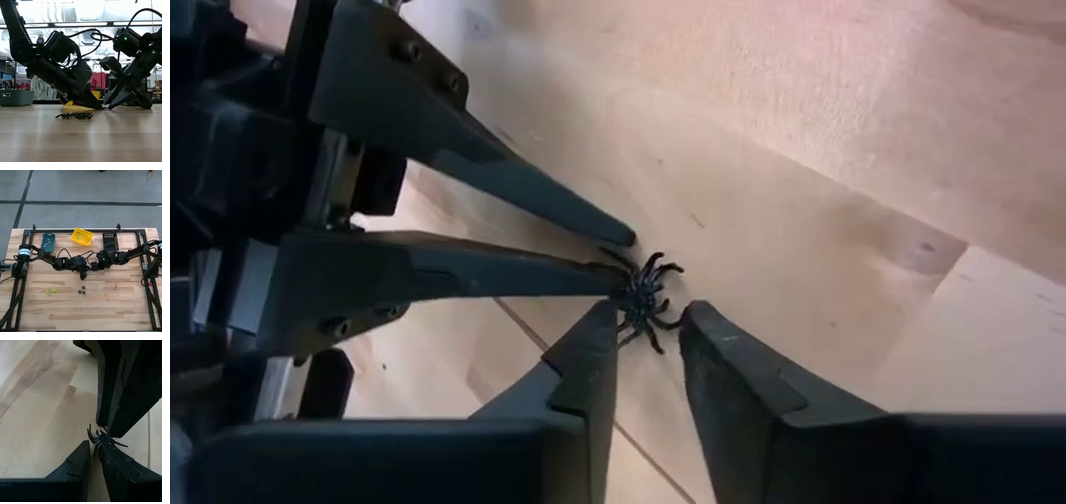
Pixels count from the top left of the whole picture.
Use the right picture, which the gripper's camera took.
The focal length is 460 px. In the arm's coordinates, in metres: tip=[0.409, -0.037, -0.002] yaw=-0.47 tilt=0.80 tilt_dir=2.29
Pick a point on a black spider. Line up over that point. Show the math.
Black spider: pixel (646, 297)
Going straight down, the gripper lands at: (659, 327)
Error right in the picture: about -0.002 m
Error up in the picture: about 0.007 m
Picture right, in the arm's axes = (cos(yaw), sin(yaw)) = (cos(-0.47), sin(-0.47)) = (0.892, -0.453)
Picture up, in the arm's axes = (-sin(yaw), cos(yaw)) = (0.453, 0.892)
Move = error right * picture right + error up * picture up = -0.002 * (0.892, -0.453) + 0.007 * (0.453, 0.892) = (0.001, 0.007) m
Goal = tip + move = (0.409, -0.037) + (0.001, 0.007) = (0.410, -0.030) m
Length of the move = sqrt(0.001^2 + 0.007^2) = 0.007 m
Lined up already (within 0.02 m)? 0.007 < 0.02, so yes
